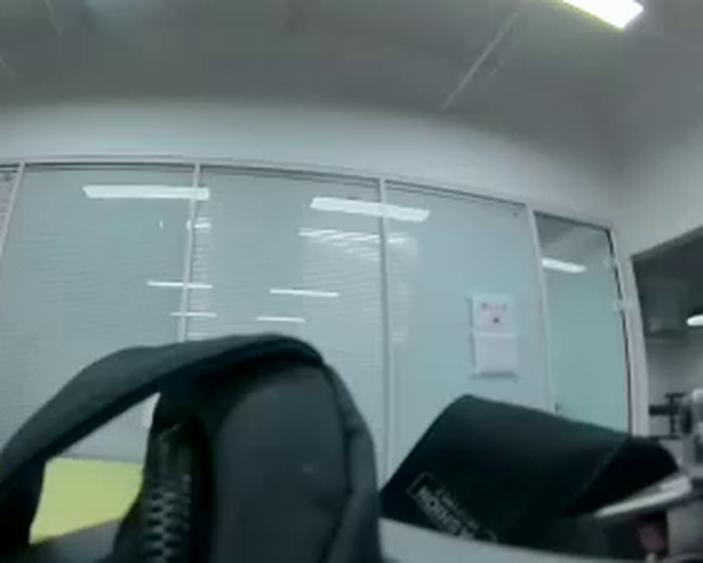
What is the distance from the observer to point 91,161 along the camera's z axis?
1.847 meters

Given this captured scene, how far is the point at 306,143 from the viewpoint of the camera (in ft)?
7.738

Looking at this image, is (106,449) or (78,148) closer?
(106,449)

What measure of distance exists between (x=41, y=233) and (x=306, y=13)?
2.381m

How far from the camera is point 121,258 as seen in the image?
176.3cm

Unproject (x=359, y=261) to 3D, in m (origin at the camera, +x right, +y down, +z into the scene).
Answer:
(0.046, -0.116, 2.232)

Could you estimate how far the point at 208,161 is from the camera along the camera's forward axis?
2.086 meters

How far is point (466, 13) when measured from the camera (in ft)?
8.592

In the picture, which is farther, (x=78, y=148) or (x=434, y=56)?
(x=434, y=56)

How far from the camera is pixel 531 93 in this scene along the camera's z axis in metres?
3.286

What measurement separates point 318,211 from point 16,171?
1917mm

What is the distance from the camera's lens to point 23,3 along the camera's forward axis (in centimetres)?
169.4

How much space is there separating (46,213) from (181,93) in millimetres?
1183

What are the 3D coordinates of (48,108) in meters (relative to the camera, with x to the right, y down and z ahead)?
(-1.897, -1.227, 1.854)

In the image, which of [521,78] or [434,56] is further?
[521,78]

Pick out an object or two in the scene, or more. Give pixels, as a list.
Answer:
- small white label [434, 499]

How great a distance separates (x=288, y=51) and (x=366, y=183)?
3.893 ft

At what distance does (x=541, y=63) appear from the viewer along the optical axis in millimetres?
3140
